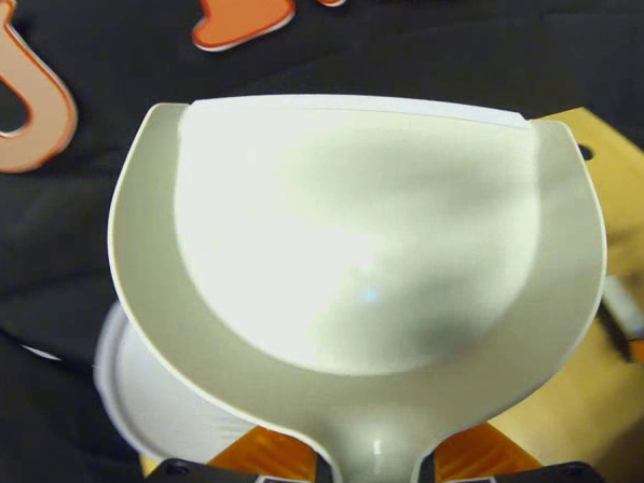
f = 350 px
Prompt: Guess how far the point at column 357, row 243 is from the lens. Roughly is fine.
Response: Maybe 15 cm.

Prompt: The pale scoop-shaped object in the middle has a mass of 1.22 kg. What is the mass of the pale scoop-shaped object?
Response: The pale scoop-shaped object has a mass of 1.22 kg.

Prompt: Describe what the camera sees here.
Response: A large, smooth, pale scoop-shaped object fills the middle of the view, with orange parts at the bottom edge on either side of its narrow neck. Behind it are a round white item and a yellowish board with a dark hole near its corner, resting on a black surface. A few flat orange and peach shapes with light edges lie near the top.

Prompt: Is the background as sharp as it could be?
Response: No, the background looks soft and somewhat blurry.

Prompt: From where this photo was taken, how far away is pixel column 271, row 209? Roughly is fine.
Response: 16 cm.

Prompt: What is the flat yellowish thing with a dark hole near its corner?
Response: It looks like a cutting board.

